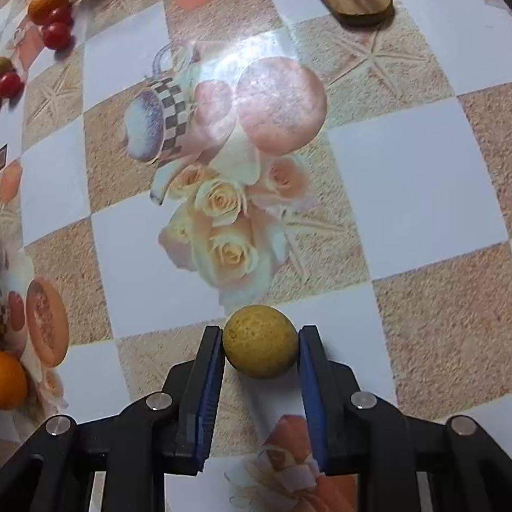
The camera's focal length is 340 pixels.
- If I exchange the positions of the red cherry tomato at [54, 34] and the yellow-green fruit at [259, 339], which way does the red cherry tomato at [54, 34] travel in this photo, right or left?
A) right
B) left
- A
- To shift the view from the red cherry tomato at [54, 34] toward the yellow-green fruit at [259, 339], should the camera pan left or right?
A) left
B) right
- B
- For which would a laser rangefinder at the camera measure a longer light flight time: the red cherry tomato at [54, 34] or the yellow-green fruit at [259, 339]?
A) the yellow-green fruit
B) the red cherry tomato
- B
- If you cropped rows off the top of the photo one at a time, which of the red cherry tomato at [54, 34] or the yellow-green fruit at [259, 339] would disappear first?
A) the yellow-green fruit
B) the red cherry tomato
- B
